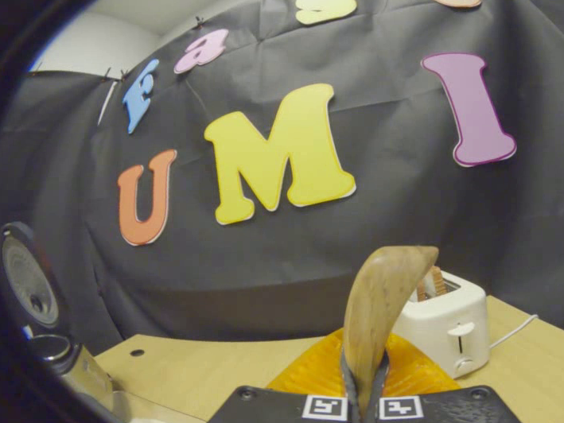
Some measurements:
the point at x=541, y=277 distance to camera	348 millimetres
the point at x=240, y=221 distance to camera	621 millimetres
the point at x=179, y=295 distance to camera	699 millimetres
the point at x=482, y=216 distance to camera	414 millimetres
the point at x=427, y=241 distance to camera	459 millimetres
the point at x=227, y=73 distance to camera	680 millimetres
